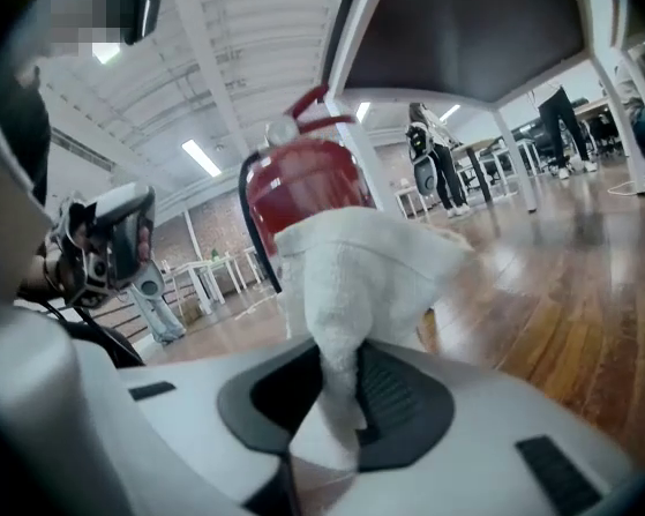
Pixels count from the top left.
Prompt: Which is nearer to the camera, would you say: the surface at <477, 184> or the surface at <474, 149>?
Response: The surface at <474, 149>

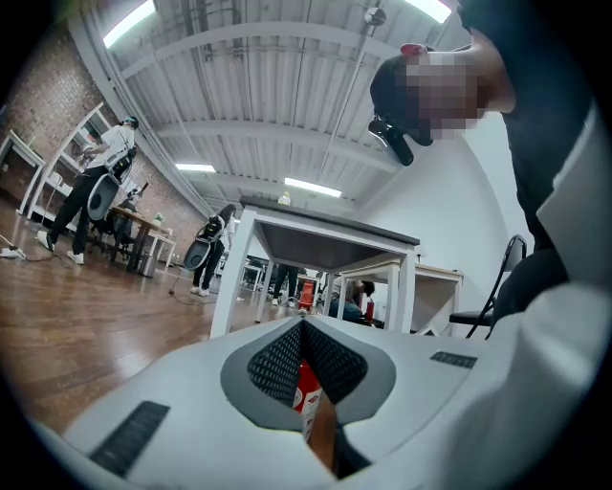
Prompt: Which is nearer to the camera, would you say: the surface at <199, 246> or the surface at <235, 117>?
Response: The surface at <199, 246>

